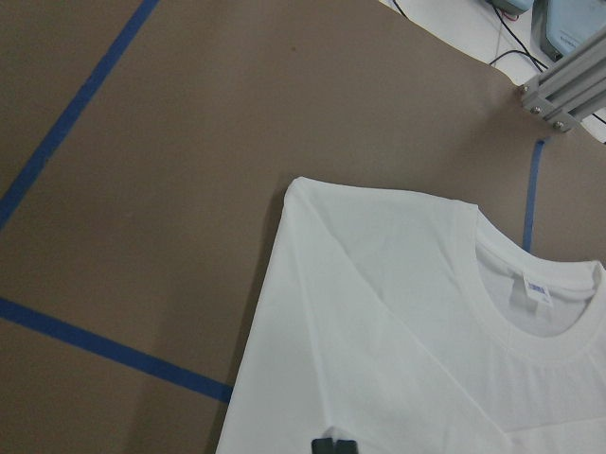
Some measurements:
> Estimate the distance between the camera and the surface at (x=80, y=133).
30.2cm
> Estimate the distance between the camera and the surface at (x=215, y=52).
36.4cm
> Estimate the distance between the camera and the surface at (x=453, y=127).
43.8cm
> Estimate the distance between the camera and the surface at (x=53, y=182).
28.5cm
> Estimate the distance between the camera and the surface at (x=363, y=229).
36.1cm
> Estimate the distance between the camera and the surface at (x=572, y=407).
38.0cm
